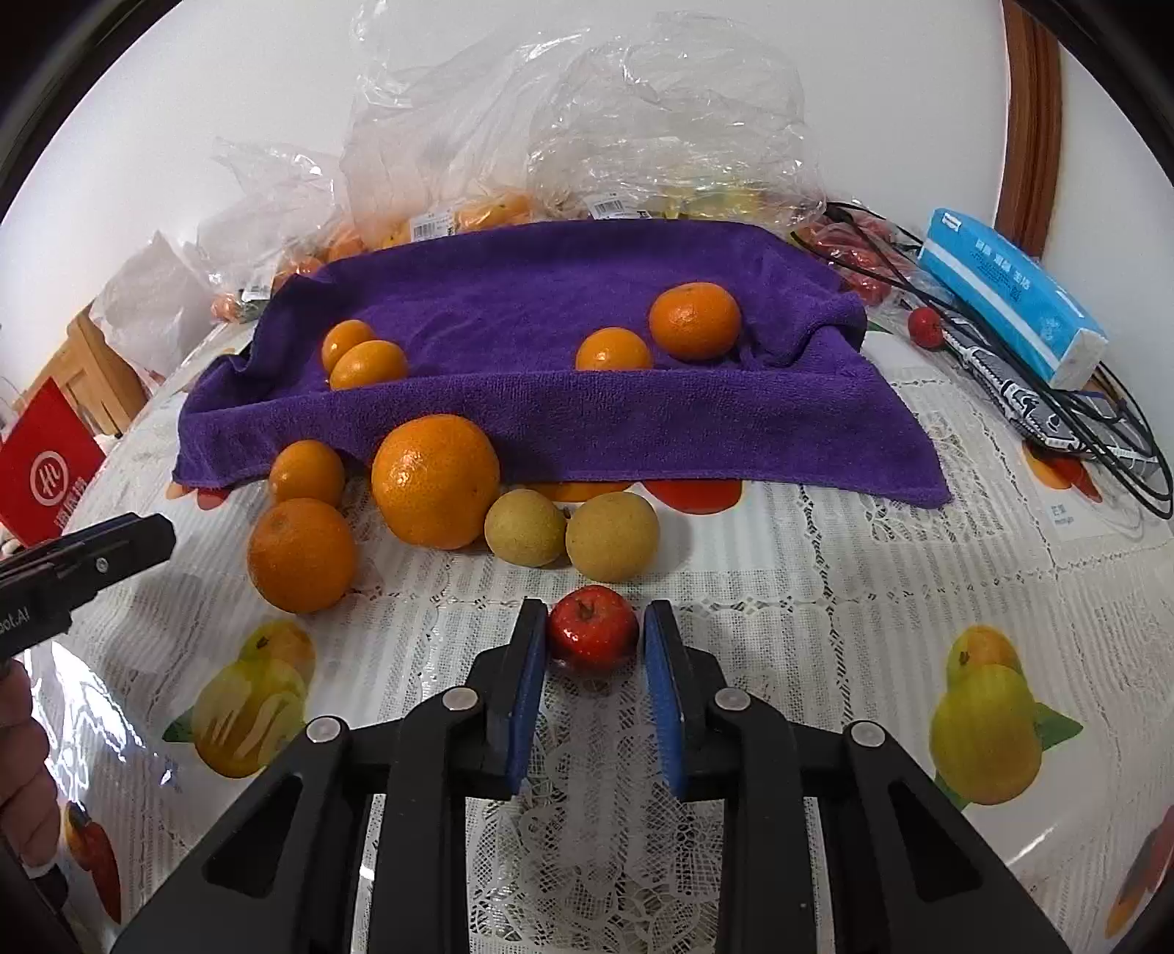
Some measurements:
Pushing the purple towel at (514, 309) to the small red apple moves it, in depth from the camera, closer
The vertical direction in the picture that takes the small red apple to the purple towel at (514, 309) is up.
